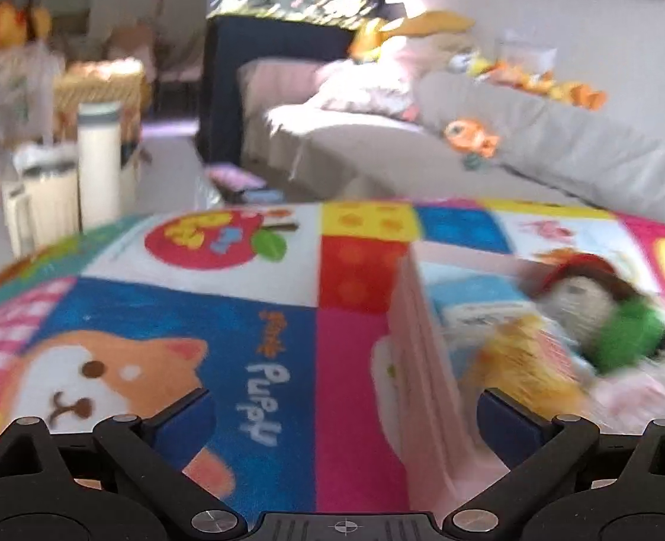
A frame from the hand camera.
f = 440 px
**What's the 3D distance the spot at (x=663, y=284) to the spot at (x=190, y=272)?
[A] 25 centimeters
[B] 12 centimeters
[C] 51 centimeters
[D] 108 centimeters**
C

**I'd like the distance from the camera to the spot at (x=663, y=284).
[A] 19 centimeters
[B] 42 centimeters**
B

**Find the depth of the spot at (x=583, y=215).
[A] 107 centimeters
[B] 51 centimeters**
B

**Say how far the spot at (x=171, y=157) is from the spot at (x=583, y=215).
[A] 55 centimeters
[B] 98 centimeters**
B

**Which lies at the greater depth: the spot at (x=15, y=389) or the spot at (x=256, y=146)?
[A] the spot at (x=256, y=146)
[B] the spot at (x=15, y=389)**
A

